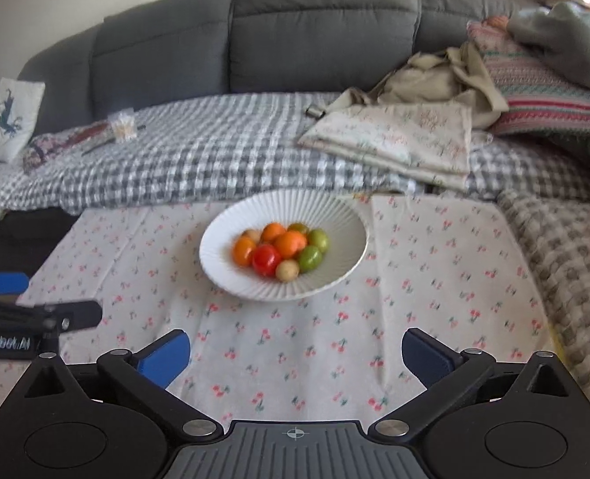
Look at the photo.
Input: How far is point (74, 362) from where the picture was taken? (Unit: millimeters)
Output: around 327 mm
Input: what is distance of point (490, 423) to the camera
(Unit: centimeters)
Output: around 5 cm
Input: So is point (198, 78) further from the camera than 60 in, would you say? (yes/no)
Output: no
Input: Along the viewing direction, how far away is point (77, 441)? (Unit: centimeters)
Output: around 4 cm
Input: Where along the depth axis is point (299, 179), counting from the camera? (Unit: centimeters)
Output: around 54 cm
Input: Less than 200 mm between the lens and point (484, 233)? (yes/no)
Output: no
